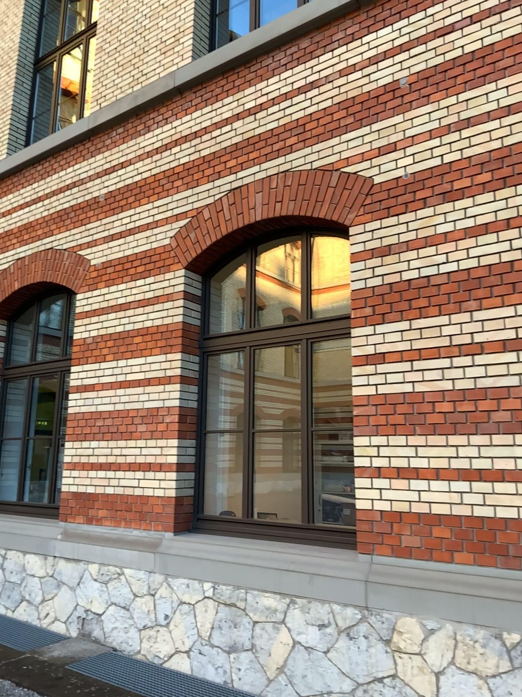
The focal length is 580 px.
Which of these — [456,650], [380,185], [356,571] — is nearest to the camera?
[456,650]

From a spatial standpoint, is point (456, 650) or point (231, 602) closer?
point (456, 650)

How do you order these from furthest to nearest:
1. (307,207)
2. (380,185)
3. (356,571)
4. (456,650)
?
(307,207)
(380,185)
(356,571)
(456,650)

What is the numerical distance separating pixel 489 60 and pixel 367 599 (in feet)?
12.0

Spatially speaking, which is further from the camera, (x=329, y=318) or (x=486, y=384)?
(x=329, y=318)

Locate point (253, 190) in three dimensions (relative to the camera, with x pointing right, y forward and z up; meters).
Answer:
(-0.06, 4.97, 1.29)

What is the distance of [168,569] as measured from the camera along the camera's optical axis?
465cm

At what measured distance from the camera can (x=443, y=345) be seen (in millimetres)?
3781

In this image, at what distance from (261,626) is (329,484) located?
1.11 m

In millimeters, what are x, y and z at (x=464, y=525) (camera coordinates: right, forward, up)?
(1247, 3514, -1121)

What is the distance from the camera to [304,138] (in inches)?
188

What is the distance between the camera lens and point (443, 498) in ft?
11.9

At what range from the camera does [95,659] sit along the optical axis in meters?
4.46

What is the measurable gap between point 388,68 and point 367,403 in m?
2.56

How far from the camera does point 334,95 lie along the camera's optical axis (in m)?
4.69

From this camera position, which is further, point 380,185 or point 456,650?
point 380,185

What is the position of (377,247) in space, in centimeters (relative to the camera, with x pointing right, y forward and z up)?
(86, 420, 68)

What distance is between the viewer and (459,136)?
3.96m

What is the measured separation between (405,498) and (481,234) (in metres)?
1.78

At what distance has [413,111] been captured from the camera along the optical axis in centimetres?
422

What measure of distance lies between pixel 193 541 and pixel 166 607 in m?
0.54

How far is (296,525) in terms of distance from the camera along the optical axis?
4.62 meters

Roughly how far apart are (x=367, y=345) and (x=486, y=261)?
3.17 ft
